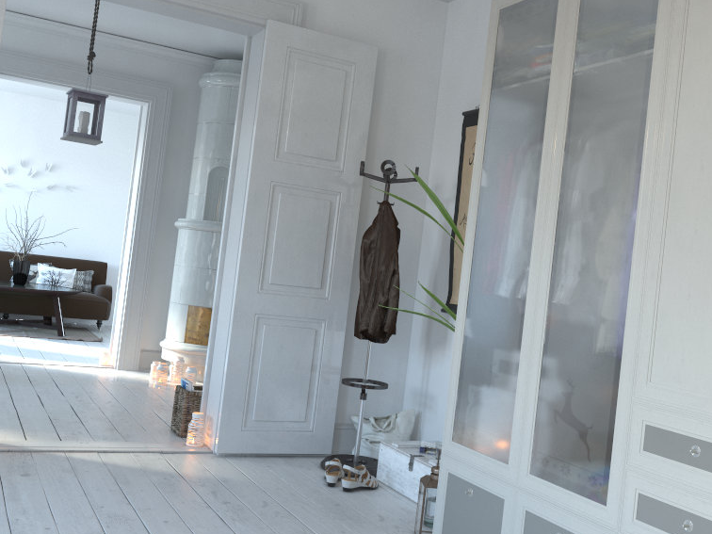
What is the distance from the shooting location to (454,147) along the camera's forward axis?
4.80 meters

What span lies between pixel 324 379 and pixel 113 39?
393 cm

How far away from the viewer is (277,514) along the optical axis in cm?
354

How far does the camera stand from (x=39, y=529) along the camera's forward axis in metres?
3.05

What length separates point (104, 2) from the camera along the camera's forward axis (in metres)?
6.13

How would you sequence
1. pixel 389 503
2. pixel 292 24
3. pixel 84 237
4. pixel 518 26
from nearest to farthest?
pixel 389 503, pixel 292 24, pixel 518 26, pixel 84 237

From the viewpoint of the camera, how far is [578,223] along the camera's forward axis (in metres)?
4.94

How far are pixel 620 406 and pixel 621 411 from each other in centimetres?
1

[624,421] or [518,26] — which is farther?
[518,26]

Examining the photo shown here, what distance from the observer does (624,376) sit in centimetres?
240

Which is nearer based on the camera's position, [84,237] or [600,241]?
[600,241]

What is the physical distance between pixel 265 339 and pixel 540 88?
2640 millimetres

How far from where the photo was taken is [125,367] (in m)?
7.24

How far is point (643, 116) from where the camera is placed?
17.0ft

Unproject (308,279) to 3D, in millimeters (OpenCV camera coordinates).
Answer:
(-262, 67, 4621)

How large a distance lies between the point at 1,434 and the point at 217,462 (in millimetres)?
1146

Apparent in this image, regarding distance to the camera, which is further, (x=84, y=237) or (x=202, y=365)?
(x=84, y=237)

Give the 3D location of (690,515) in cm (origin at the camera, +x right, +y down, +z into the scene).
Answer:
(86, 64, 215)

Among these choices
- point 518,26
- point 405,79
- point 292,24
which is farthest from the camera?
point 518,26

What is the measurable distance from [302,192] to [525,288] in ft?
5.70

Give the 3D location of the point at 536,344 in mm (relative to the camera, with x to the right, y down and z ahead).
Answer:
(602, 257, 2779)

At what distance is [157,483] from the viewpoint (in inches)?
150

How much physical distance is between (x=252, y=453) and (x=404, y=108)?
2.15m
